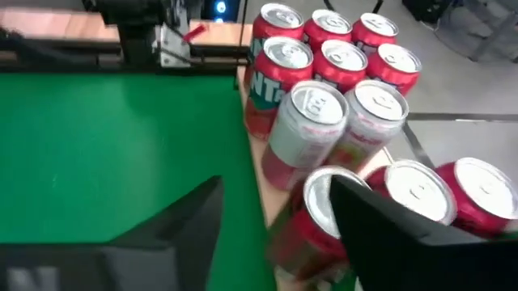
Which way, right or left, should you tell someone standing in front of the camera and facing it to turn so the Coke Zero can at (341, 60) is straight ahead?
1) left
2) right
1
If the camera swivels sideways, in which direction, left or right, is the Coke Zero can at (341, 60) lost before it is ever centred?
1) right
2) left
2
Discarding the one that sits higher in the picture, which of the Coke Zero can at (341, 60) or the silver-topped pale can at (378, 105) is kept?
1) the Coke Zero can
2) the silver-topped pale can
2
